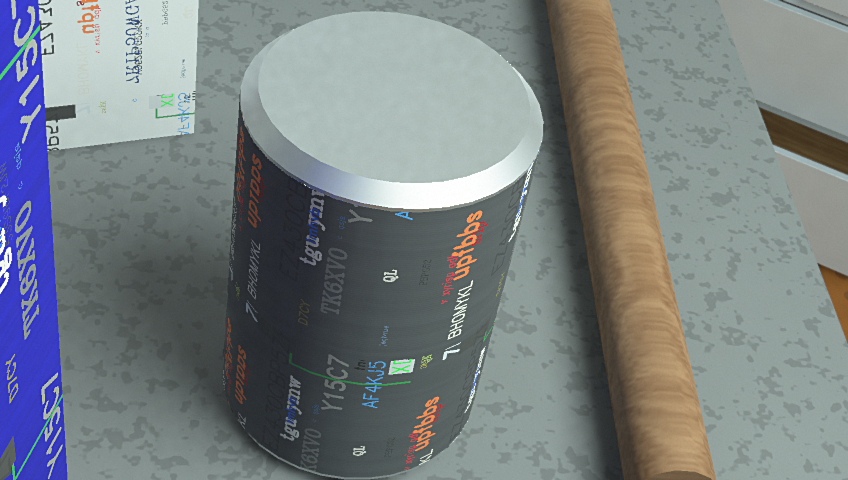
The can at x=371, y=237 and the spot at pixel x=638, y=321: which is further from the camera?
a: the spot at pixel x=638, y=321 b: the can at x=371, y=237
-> a
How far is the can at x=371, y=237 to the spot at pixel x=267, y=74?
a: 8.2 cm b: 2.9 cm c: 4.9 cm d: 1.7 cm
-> c
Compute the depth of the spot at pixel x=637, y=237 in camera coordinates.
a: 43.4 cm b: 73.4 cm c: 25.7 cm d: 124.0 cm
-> a
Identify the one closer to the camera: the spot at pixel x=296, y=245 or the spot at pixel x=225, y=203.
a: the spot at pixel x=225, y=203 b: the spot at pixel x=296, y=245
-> b
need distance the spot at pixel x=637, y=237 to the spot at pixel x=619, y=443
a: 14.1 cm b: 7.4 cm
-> b
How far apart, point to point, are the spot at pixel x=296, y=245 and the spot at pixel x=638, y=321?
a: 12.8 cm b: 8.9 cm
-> a
